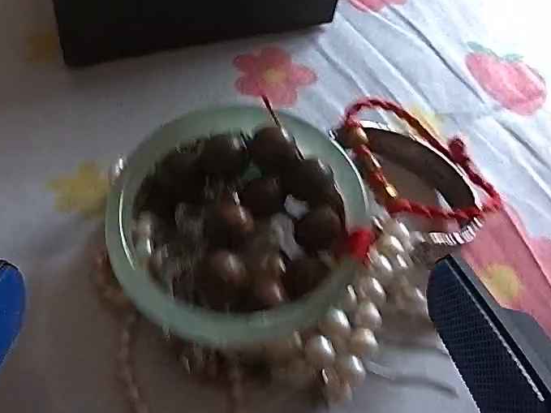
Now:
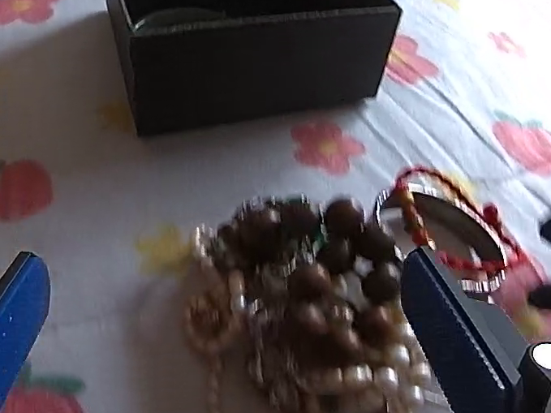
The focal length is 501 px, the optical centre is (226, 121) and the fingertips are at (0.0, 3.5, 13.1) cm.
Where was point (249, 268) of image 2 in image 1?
[167, 210]
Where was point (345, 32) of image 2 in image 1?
out of view
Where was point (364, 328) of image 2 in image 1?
[295, 282]
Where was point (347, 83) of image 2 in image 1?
[297, 6]
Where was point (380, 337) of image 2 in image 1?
[313, 294]
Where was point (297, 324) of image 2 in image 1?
[213, 274]
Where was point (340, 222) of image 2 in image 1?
[265, 154]
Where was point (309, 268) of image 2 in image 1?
[229, 210]
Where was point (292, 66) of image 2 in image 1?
out of view
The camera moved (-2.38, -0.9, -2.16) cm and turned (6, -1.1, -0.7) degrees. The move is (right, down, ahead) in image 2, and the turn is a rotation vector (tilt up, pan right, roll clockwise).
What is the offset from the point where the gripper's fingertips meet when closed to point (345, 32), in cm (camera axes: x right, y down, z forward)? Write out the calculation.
In image 1: out of view, so can't triangulate
Depth ~ 22.1 cm
Right of the camera ~ 5.4 cm
Down from the camera ~ -4.0 cm
Offset = (right, down, depth) - fingertips = (5.4, -4.0, 22.1) - (0.0, 3.5, 13.1) = (5.4, -7.5, 9.0) cm
Would closing now pinch that exact spot? no
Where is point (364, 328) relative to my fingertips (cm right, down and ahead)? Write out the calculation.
In image 1: (295, 282)
Lens distortion: too large to triangulate
Depth ~ 14.1 cm
Right of the camera ~ 4.3 cm
Down from the camera ~ 6.4 cm
Offset = (right, down, depth) - fingertips = (4.3, 6.4, 14.1) - (0.0, 3.5, 13.1) = (4.3, 2.9, 1.0) cm
Would closing now pinch that exact spot? no
